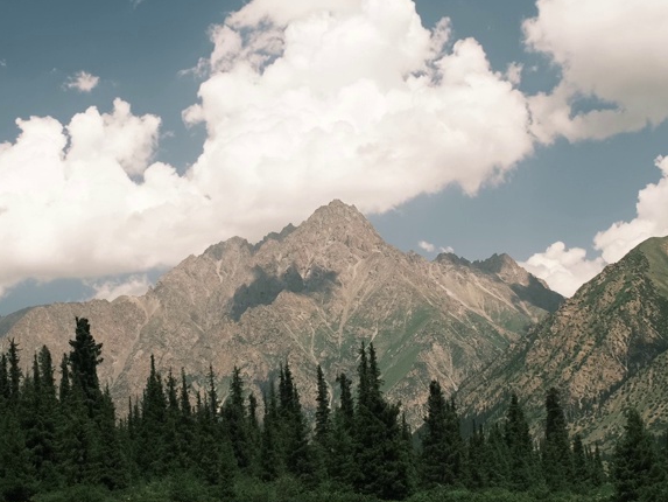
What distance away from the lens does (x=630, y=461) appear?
79947 millimetres

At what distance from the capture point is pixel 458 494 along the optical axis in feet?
199

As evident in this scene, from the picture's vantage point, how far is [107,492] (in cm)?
7516

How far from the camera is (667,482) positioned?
76.5m

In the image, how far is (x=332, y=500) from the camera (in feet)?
239

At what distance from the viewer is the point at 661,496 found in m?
73.5
